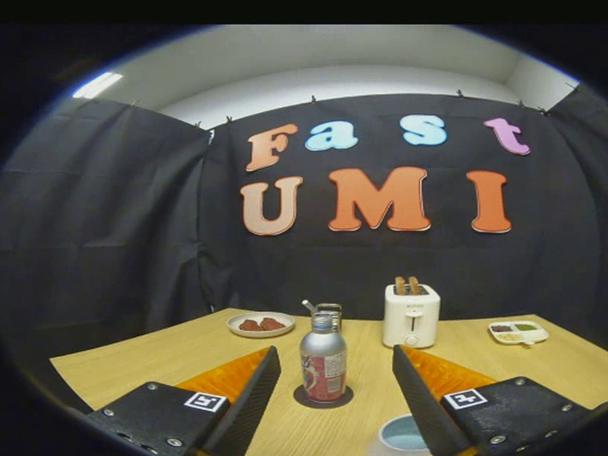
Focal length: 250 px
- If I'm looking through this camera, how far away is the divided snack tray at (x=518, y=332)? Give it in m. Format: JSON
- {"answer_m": 0.521}
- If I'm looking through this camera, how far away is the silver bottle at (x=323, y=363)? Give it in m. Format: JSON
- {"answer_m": 0.338}
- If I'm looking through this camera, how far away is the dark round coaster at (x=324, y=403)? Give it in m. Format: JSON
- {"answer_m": 0.356}
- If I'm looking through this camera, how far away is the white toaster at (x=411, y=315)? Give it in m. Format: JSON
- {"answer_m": 0.517}
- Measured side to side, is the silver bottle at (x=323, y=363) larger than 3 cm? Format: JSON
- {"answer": true}
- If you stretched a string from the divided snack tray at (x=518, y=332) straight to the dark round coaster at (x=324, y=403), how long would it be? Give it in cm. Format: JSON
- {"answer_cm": 57.6}
